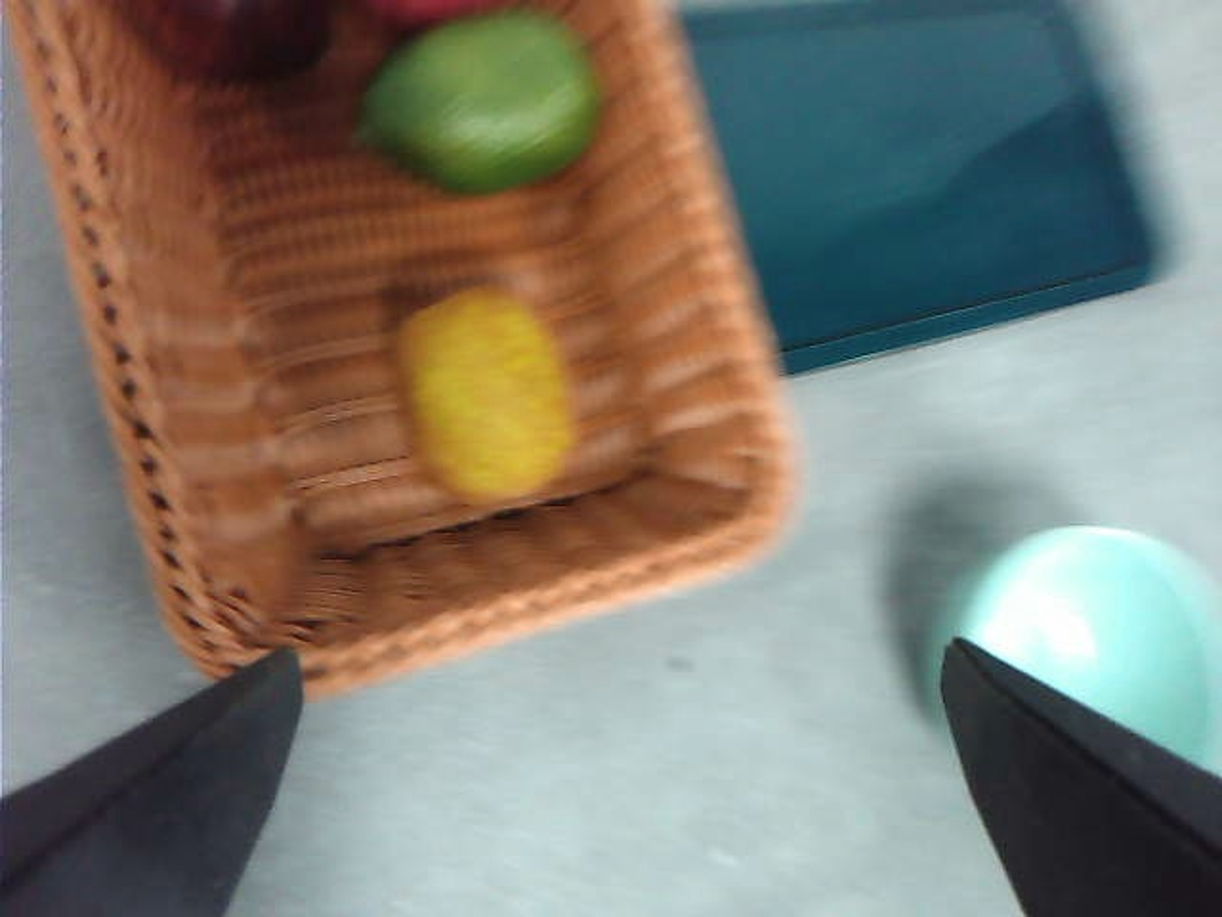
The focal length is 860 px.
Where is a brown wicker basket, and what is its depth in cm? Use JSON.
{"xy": [252, 253], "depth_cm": 30.1}
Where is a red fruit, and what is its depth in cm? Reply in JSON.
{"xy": [214, 39], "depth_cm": 27.1}
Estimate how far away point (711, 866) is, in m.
0.327
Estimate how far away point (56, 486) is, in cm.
28.5
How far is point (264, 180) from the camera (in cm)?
30.6
